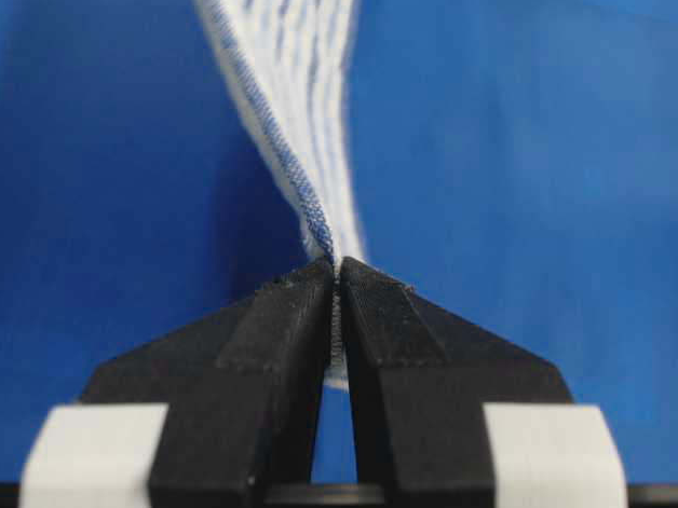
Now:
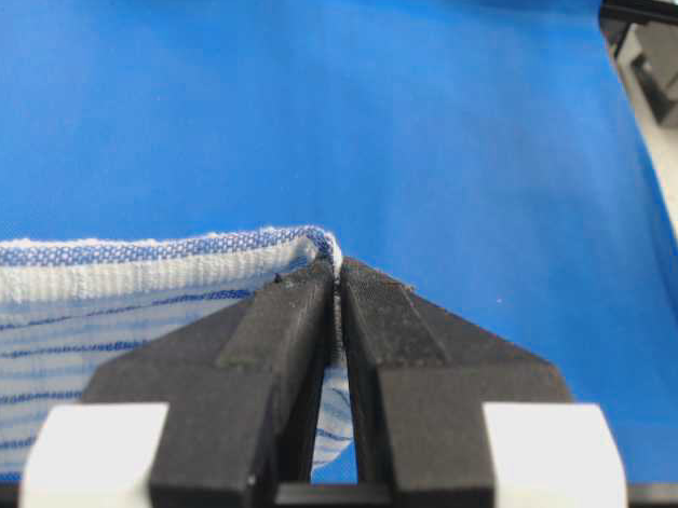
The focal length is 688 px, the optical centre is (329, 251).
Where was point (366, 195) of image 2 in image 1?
out of view
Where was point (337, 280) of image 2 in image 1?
on the gripper
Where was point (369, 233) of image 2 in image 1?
out of view
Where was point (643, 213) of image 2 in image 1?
out of view
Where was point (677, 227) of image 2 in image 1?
out of view
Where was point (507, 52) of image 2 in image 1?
out of view
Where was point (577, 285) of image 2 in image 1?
out of view
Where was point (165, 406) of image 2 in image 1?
on the gripper
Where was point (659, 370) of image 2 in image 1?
out of view
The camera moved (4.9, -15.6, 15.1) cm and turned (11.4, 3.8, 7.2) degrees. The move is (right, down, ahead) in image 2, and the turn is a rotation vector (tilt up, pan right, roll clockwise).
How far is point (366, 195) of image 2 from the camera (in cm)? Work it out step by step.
In image 1: out of view, so can't triangulate
Estimated depth ≈ 36.5 cm
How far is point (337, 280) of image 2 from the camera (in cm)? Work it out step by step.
In image 1: it moves with the camera, so can't triangulate
Estimated depth ≈ 15.1 cm
